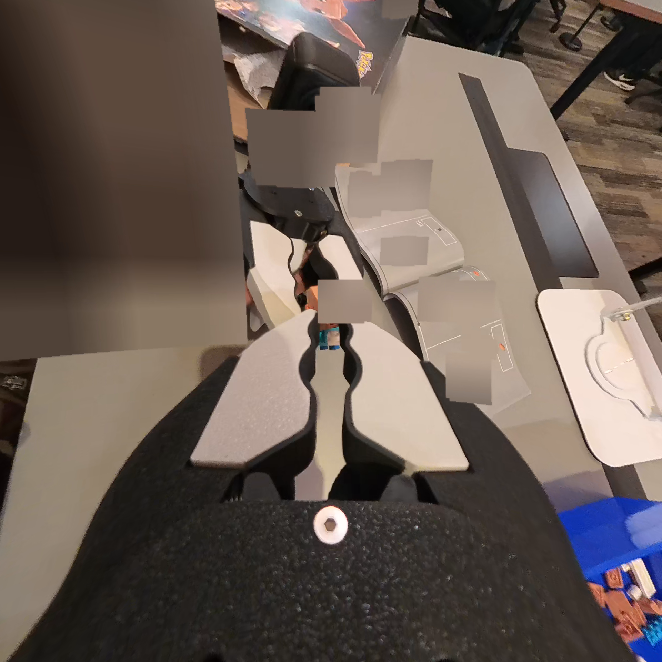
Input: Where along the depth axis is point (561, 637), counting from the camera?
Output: Roughly 1.5 in from the viewpoint.
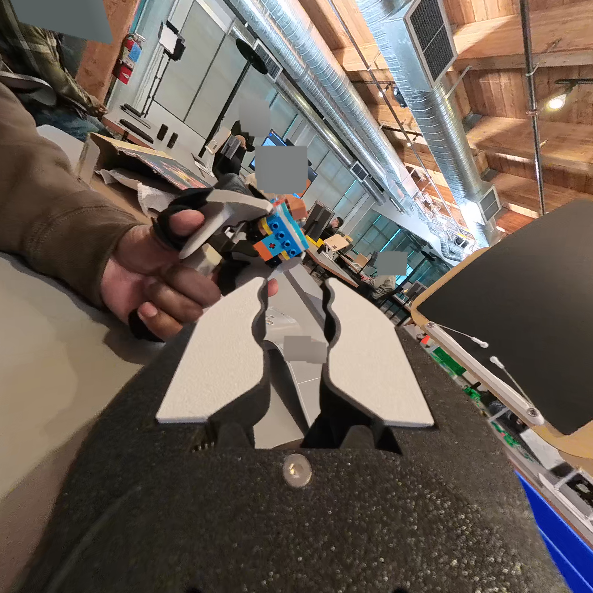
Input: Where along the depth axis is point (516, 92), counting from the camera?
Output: Roughly 111.4 in from the viewpoint.
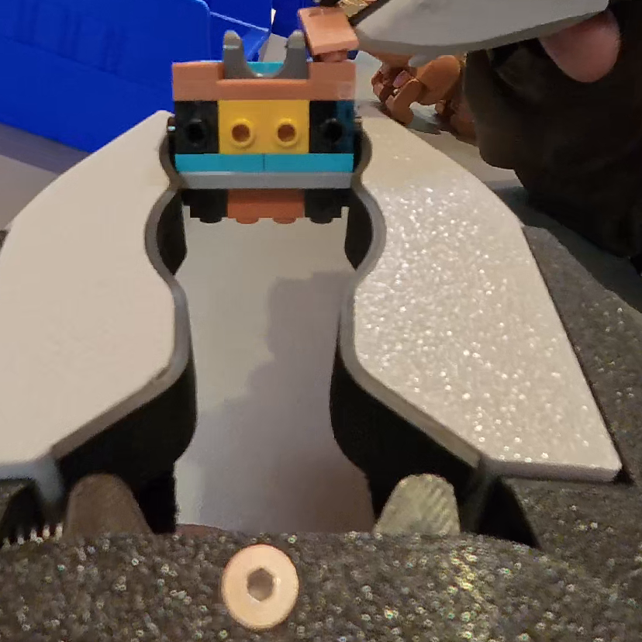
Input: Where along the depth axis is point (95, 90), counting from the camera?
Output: Roughly 11.6 in from the viewpoint.
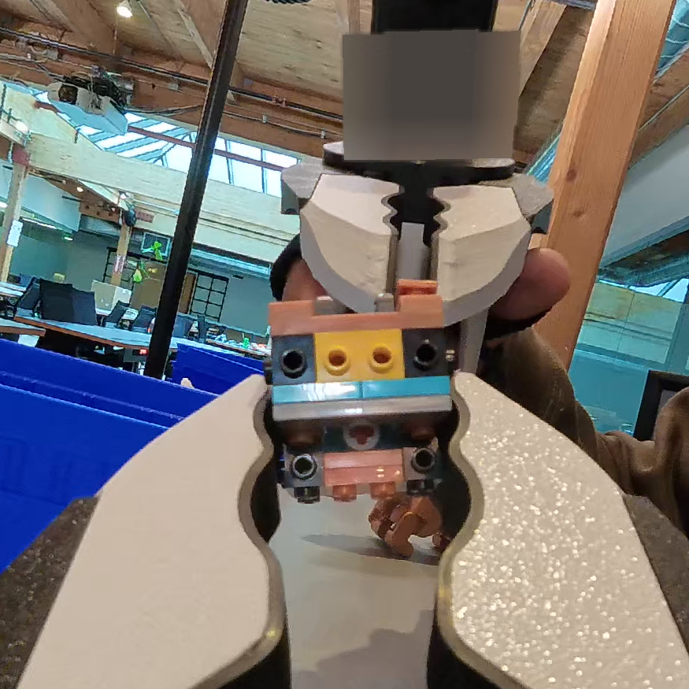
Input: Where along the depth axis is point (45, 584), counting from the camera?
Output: Roughly 3.0 in from the viewpoint.
